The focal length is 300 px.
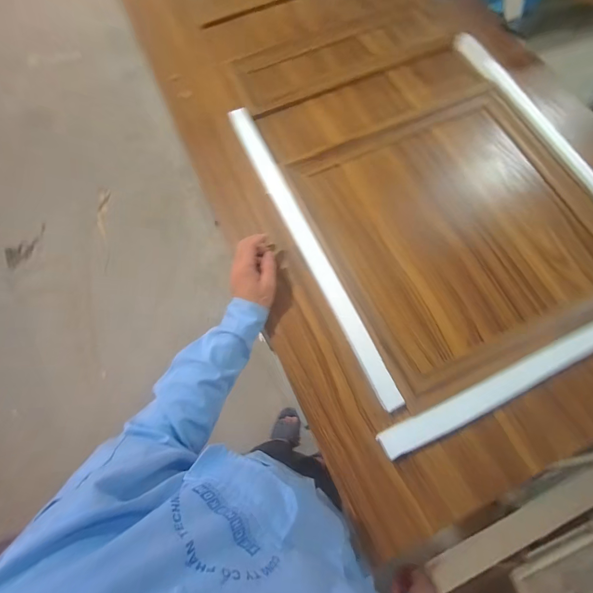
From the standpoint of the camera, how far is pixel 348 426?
47.1 centimetres

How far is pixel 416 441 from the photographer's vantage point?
0.454m

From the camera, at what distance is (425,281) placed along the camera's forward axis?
0.546m

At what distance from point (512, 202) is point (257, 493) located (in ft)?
2.164

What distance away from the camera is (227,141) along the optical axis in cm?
61.0

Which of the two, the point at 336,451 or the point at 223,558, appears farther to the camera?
the point at 336,451

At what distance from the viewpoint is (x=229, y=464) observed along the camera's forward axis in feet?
1.065

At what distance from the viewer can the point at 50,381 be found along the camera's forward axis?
1.357 meters

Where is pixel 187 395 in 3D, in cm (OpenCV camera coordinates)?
(-15.4, 14.0, 42.3)

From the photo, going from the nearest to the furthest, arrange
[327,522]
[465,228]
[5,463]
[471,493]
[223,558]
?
[223,558] → [327,522] → [471,493] → [465,228] → [5,463]

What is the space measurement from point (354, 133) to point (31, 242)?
188.3cm

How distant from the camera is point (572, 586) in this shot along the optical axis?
87.7cm

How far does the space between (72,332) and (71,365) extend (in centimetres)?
15.7

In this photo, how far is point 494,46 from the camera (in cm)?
68.5

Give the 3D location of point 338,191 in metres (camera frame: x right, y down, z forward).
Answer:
(0.083, -0.205, 0.592)

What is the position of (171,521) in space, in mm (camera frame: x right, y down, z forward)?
(-95, 171, 226)

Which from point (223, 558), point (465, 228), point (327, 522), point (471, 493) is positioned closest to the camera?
point (223, 558)

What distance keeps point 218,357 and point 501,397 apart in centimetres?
44.8

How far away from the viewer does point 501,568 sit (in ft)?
3.121

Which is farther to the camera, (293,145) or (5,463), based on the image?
(5,463)

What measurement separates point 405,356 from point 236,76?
67.6cm

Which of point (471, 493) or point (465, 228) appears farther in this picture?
point (465, 228)

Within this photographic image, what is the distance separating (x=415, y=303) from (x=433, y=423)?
196mm
